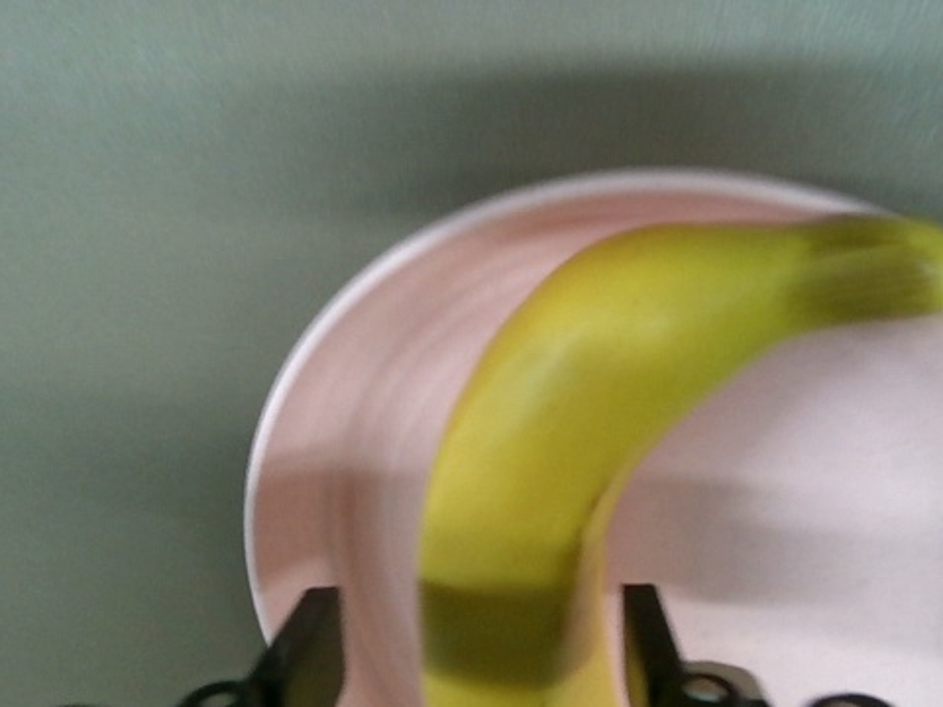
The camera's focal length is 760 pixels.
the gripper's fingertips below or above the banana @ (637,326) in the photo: below
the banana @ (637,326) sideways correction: right 2.8 cm
